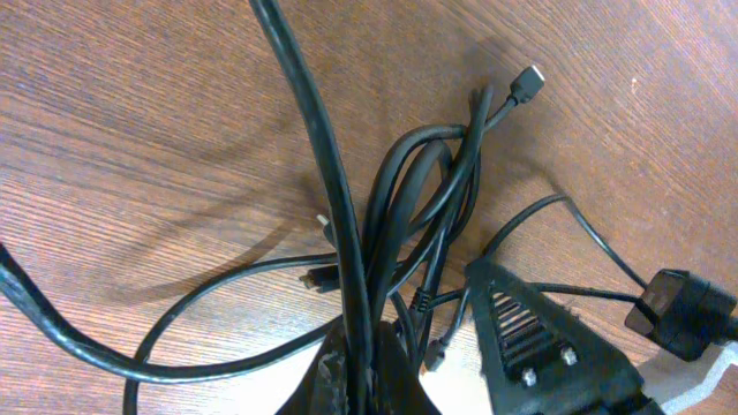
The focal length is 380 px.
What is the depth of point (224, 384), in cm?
22.1
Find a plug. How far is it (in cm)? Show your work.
Location: (680, 312)
Edge pixels: (664, 348), (704, 280)
Span in the image = √((704 − 664)² + (348 − 280)²) = 79 px
True span ≈ 4.1 cm
Distance = focal length × true span ÷ span in the image = 380 × 4.1 ÷ 79 = 19.7 cm
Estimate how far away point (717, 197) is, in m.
0.402
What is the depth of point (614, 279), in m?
0.357
